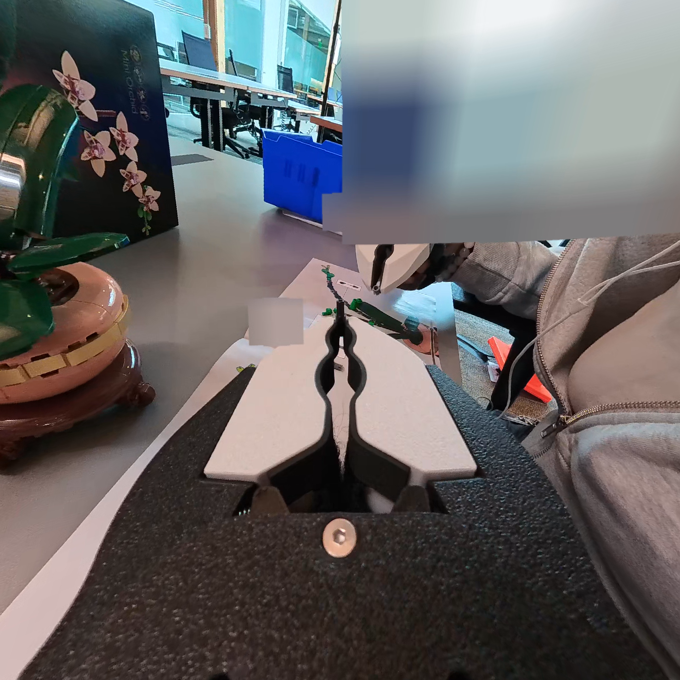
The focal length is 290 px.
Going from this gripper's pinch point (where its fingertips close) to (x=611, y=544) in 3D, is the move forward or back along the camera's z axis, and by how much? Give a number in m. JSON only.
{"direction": "forward", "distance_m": 0.034}

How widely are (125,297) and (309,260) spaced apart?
258 millimetres

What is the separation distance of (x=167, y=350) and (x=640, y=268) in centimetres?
37.4

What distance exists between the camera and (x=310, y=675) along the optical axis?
37 mm

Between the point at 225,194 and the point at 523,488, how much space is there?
0.586 m

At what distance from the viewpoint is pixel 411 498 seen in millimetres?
58

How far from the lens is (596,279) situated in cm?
24.9

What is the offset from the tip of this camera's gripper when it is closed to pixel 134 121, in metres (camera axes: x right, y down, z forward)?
(-0.192, -0.195, 0.123)

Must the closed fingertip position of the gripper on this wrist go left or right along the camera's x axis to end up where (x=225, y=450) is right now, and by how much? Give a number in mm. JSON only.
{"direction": "left", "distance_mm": 28}

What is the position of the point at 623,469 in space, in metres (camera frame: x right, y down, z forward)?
(0.175, 0.080, 0.176)

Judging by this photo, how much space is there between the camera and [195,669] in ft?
0.122

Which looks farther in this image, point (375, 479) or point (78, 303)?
point (78, 303)

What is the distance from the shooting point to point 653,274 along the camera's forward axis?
0.221 meters

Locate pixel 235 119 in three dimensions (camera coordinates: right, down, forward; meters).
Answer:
(-1.098, -2.310, 2.994)

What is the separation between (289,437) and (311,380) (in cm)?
2.2

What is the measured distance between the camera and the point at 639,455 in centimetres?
17.0

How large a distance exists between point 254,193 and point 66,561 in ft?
1.890

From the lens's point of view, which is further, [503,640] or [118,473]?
[118,473]

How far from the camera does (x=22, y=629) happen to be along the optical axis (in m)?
0.103

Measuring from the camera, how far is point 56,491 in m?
0.135

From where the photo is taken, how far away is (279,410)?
0.263ft

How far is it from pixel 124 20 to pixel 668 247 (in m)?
0.463

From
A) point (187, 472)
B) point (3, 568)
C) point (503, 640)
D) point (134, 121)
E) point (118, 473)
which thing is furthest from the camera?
point (134, 121)

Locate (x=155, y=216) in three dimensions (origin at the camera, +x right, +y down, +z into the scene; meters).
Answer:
(-0.212, -0.142, 0.328)

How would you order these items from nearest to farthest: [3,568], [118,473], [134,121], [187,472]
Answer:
1. [187,472]
2. [3,568]
3. [118,473]
4. [134,121]

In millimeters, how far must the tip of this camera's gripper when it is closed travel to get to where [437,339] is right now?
199

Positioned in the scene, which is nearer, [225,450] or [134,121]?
[225,450]
